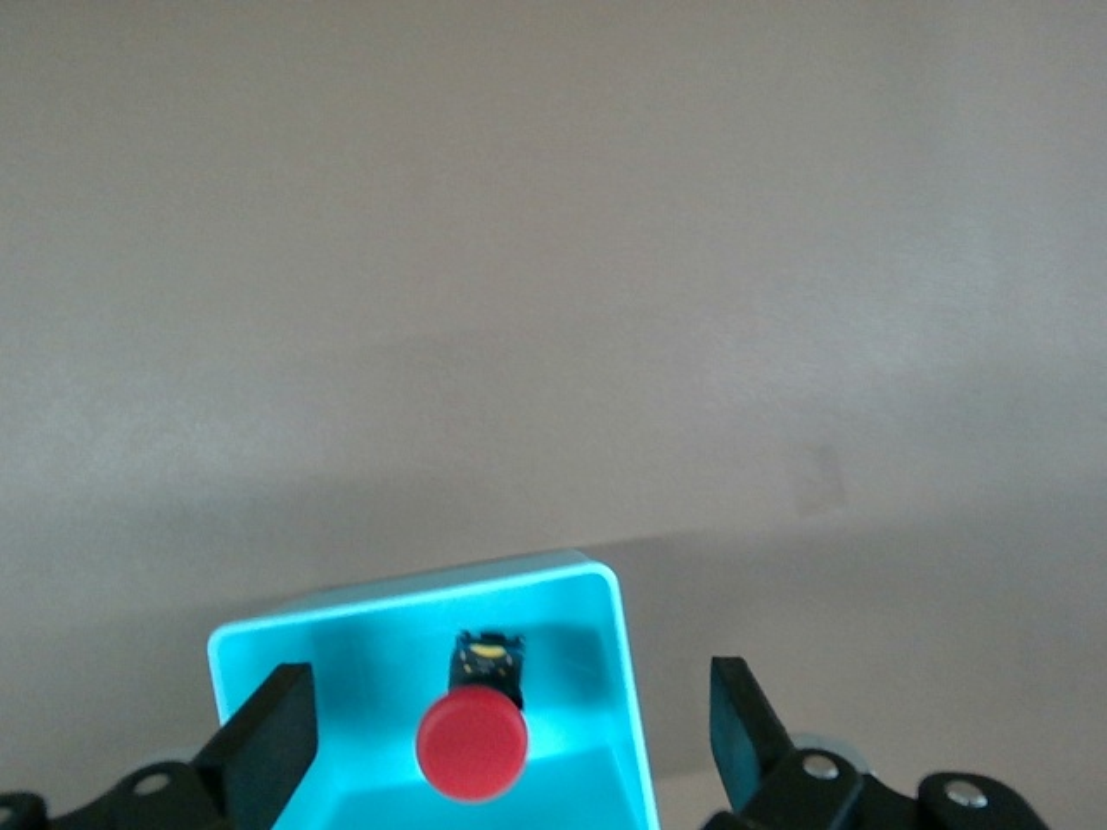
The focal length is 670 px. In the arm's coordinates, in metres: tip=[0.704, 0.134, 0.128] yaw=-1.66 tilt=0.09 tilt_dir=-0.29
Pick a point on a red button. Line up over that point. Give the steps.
Red button: pixel (471, 744)
Going straight down, the gripper lands at: (530, 567)
Offset right in the picture ≈ -0.019 m
Offset up in the picture ≈ -0.045 m
Picture right, in the arm's axes = (cos(yaw), sin(yaw)) = (cos(-1.66), sin(-1.66)) = (-0.089, -0.996)
Picture up, in the arm's axes = (-sin(yaw), cos(yaw)) = (0.996, -0.089)
Move = offset right × picture right + offset up × picture up = -0.019 × (-0.089, -0.996) + (-0.045) × (0.996, -0.089) = (-0.043, 0.023) m
Goal = tip + move = (0.704, 0.134) + (-0.043, 0.023) = (0.661, 0.157) m
Distance to move = √((-0.043)² + 0.023²) = 0.049 m
Lined up to begin with (within 0.02 m)? 0.049 ≥ 0.02, so no
